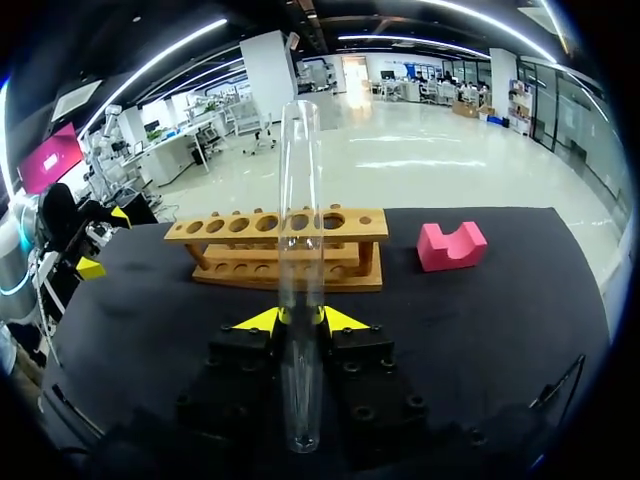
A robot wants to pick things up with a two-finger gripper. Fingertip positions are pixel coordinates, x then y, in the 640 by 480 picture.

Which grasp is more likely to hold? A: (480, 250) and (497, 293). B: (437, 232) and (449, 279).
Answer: B

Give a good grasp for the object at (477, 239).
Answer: [[450, 232], [471, 272]]

